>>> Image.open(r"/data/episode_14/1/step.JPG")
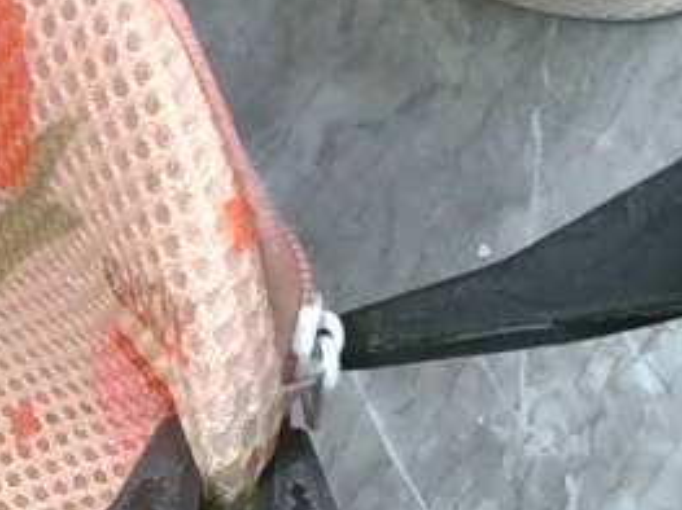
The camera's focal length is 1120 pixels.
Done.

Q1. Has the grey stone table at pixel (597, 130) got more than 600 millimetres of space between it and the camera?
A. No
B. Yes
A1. A.

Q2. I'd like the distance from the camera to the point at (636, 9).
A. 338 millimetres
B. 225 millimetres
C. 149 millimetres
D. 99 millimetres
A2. A.

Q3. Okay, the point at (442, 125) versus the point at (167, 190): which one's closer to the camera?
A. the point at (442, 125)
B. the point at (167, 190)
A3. B.

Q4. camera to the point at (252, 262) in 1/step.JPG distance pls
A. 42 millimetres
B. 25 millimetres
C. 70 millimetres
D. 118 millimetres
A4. D.

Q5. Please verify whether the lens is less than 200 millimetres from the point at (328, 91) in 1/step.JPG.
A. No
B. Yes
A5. A.

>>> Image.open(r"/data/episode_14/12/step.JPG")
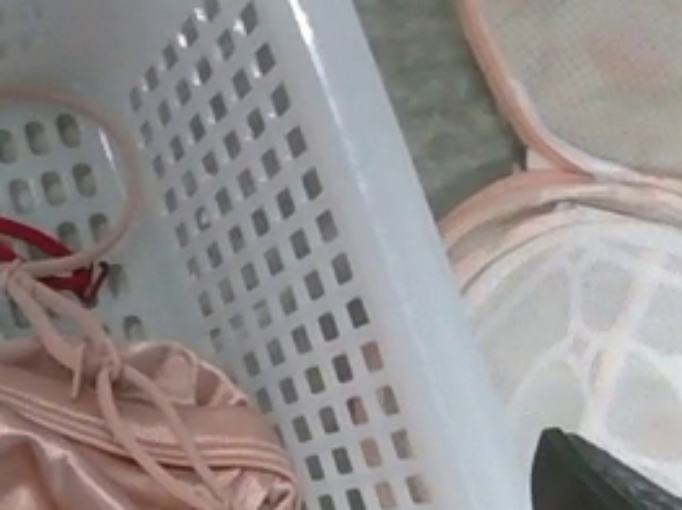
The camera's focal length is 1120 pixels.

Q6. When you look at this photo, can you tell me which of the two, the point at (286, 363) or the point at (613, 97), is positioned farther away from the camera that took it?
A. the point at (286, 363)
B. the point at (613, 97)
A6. B.

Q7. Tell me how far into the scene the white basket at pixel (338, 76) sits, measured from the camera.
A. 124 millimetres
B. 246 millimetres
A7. B.

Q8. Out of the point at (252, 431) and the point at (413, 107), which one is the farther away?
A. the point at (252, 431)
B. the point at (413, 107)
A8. B.

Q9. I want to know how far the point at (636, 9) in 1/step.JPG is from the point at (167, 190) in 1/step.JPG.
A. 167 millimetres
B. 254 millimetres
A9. B.

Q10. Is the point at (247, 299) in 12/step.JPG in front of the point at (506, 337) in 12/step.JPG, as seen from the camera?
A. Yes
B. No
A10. A.

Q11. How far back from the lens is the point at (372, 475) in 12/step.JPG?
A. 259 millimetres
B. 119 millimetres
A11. A.

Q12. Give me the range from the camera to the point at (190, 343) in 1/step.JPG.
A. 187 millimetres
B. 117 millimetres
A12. B.

